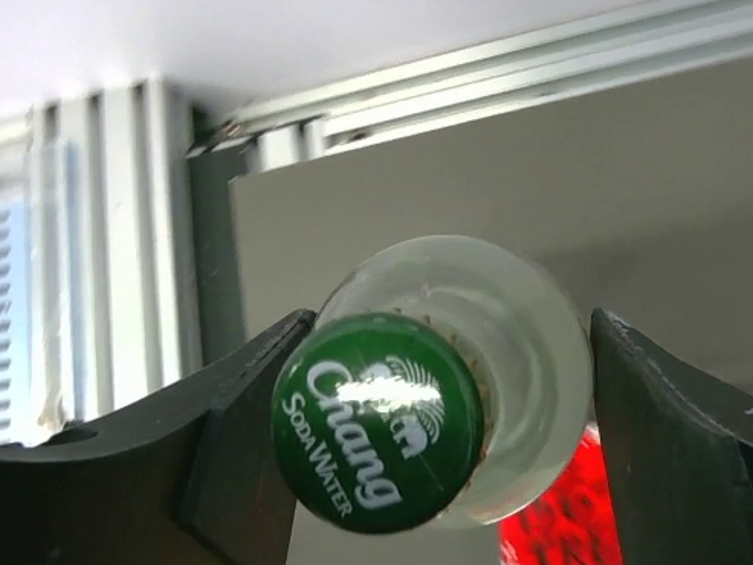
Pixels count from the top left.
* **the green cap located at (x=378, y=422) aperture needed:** 26 mm
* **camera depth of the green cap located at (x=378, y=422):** 69 mm
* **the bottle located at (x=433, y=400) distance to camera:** 69 mm
